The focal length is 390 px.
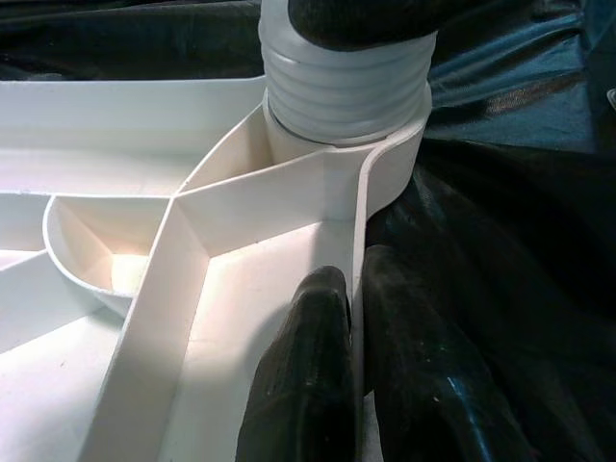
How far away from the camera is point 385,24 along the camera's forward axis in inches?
3.09

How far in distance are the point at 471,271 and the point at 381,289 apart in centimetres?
6.5

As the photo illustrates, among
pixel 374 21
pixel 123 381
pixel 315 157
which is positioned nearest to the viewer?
pixel 374 21

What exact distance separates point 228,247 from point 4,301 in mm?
79

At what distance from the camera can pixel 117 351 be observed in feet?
0.334

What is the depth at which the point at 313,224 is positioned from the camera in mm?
156

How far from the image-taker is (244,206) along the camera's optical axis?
143 mm

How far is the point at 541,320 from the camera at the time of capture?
0.385ft

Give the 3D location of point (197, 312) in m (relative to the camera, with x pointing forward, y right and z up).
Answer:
(0.142, -0.041, -0.029)

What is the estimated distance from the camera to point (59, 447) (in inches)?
4.75

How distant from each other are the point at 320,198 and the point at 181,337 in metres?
0.068

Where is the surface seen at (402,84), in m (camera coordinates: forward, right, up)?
(0.105, 0.025, 0.040)

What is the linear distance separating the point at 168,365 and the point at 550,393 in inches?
4.40

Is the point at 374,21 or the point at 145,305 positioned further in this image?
the point at 145,305

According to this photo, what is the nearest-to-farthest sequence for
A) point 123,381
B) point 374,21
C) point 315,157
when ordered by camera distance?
1. point 374,21
2. point 123,381
3. point 315,157

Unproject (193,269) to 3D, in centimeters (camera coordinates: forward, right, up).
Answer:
(14.5, -4.4, -1.4)

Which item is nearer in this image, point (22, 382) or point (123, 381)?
point (123, 381)

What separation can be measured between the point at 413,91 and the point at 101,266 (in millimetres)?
132

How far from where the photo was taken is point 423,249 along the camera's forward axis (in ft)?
0.439

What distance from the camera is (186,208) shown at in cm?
13.9

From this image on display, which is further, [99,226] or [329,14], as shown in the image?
[99,226]

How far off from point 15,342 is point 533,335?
0.593 ft

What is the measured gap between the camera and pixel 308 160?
13.2cm
